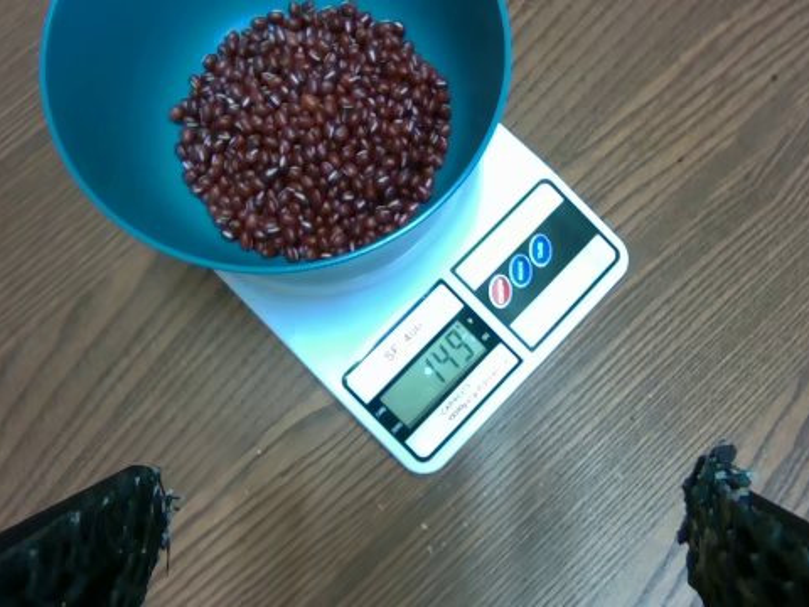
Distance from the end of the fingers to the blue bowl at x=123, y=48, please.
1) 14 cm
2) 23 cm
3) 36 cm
2
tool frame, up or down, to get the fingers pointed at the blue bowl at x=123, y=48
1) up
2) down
1
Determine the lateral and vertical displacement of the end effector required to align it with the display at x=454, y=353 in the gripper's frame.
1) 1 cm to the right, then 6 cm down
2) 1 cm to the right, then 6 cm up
1
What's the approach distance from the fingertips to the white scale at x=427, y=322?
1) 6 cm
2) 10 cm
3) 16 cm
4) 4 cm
3
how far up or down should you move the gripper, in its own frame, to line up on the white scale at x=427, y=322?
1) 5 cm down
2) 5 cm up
1
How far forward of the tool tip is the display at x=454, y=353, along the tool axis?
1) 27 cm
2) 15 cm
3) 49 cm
2
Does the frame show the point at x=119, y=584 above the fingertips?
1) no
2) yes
1
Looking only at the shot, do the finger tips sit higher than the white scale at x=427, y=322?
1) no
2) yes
1
